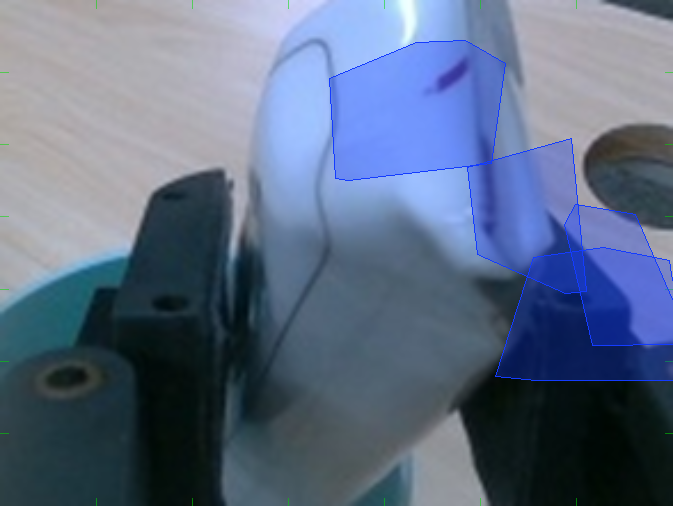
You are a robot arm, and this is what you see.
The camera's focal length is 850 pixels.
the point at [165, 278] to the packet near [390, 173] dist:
25 millimetres
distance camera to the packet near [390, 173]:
70 millimetres
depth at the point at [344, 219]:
73 millimetres
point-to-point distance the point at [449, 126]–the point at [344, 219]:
12 millimetres
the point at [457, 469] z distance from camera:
244 millimetres
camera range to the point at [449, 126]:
69 millimetres
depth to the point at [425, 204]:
68 millimetres
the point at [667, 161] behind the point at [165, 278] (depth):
244 millimetres
